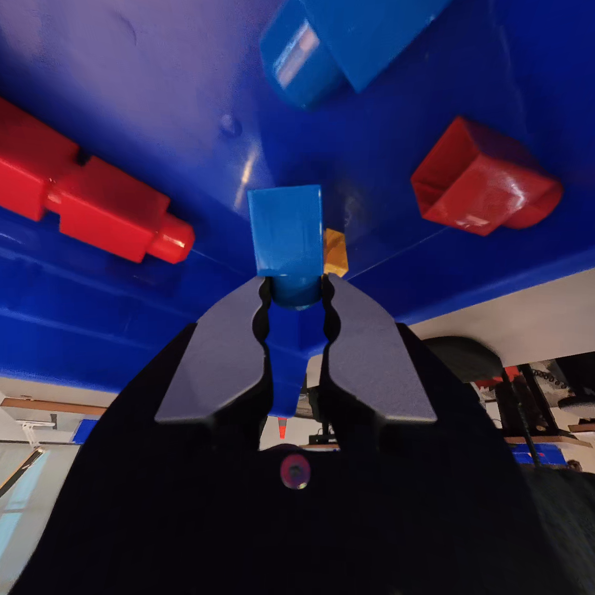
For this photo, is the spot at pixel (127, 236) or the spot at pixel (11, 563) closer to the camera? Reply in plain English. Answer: The spot at pixel (127, 236).
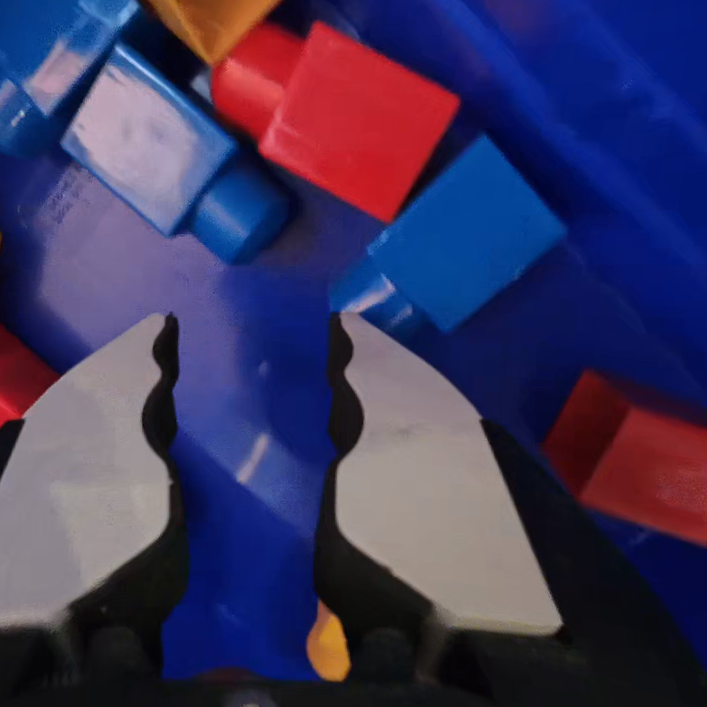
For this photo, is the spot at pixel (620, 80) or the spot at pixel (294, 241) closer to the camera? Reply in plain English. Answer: The spot at pixel (620, 80).
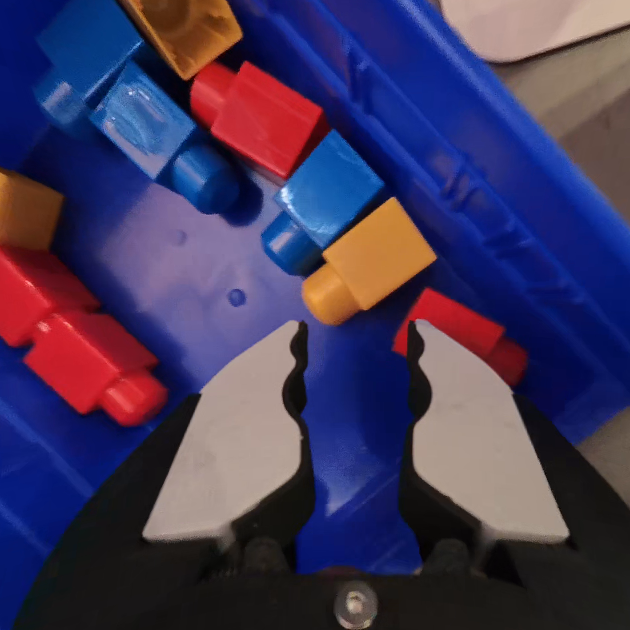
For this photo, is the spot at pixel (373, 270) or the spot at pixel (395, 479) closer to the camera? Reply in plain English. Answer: The spot at pixel (373, 270).
